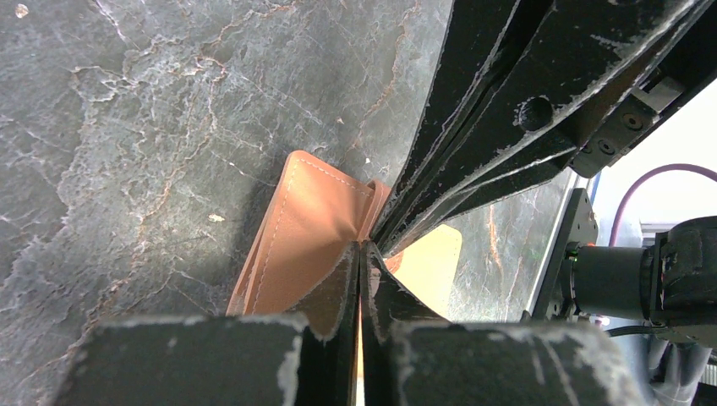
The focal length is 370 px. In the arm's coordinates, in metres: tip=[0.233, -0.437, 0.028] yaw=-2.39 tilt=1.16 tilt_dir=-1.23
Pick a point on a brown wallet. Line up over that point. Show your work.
Brown wallet: pixel (325, 207)
Spot straight below the gripper: (359, 249)
Error right in the picture ≈ -0.015 m
Error up in the picture ≈ 0.016 m
Picture right, in the arm's axes = (cos(yaw), sin(yaw)) = (cos(-2.39), sin(-2.39)) = (-0.731, -0.683)
Picture up, in the arm's axes = (-sin(yaw), cos(yaw)) = (0.683, -0.731)
Move = error right × picture right + error up × picture up = -0.015 × (-0.731, -0.683) + 0.016 × (0.683, -0.731) = (0.022, -0.001) m
Goal = tip + move = (0.233, -0.437) + (0.022, -0.001) = (0.255, -0.438) m
Length of the move = √(0.022² + (-0.001)²) = 0.022 m
Already lined up (within 0.02 m)? 0.022 ≥ 0.02, so no
